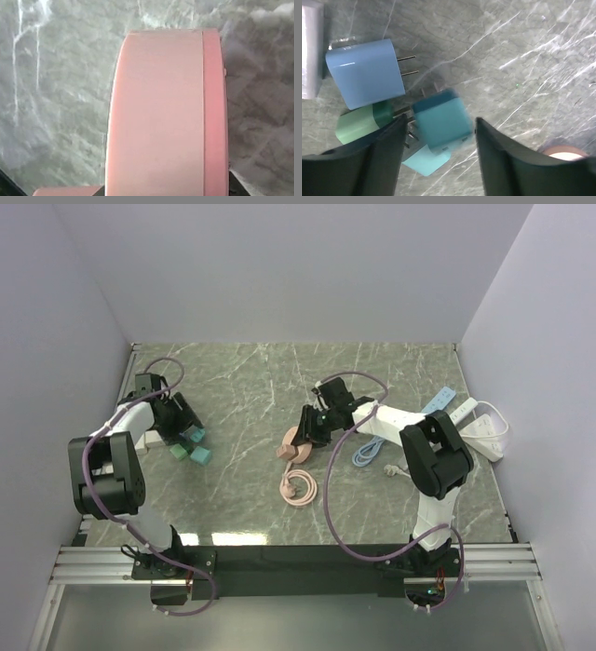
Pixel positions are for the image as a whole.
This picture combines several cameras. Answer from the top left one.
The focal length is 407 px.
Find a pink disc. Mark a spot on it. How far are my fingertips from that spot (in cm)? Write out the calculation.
Where the fingertips would meet: pixel (176, 178), depth ≈ 14.9 cm
Pink disc: pixel (162, 170), depth ≈ 9.1 cm
Forward = object depth - fingertip depth = 9.1 - 14.9 = -5.8 cm
Right of the fingertips ≈ -0.1 cm
Down from the fingertips ≈ -0.9 cm
Total distance = √(forward² + right² + down²) = √((-5.8)² + (-0.1)² + (-0.9)²) = 5.9 cm
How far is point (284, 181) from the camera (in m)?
0.18
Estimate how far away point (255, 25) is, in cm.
15.0
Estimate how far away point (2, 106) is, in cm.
37.6
